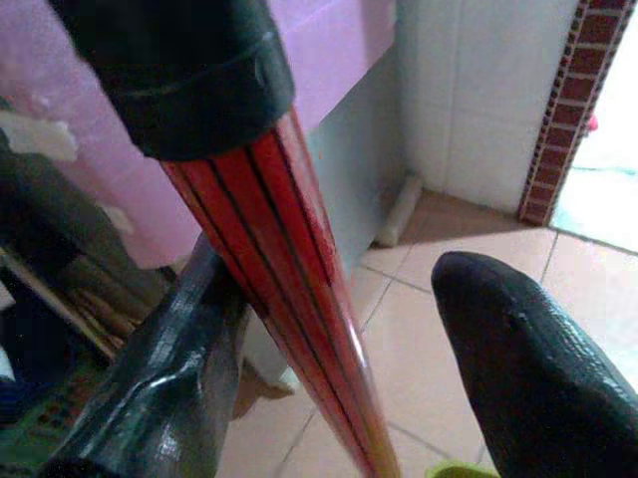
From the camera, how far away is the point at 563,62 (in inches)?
27.13

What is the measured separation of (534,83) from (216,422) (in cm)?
85.4

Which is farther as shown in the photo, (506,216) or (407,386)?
(506,216)

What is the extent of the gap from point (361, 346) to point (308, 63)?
0.495 m

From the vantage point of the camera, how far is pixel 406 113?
3.109 ft

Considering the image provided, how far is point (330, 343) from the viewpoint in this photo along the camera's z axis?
0.085 metres

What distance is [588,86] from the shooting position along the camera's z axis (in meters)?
0.691

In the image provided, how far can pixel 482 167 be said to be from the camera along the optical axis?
0.936m

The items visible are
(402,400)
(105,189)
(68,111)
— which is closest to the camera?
(68,111)

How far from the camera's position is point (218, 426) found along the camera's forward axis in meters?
0.068

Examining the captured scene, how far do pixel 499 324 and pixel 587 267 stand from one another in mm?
959

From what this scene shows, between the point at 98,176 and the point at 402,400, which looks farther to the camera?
the point at 402,400

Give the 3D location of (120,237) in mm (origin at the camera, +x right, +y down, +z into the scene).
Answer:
(-220, 0, 437)

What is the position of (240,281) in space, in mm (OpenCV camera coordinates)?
(-14, 8, 71)

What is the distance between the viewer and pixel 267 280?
0.221 feet

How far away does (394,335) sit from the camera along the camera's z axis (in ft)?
2.788

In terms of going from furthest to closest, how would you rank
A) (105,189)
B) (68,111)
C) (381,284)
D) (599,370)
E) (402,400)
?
(381,284)
(402,400)
(105,189)
(68,111)
(599,370)

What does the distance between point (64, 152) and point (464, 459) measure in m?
0.751

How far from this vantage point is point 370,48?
0.643 metres

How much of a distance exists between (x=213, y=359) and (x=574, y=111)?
0.857 meters

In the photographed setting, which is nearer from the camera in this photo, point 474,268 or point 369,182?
point 474,268

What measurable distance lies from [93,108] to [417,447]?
72.6cm

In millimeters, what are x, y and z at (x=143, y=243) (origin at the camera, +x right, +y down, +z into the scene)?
(-183, 6, 410)
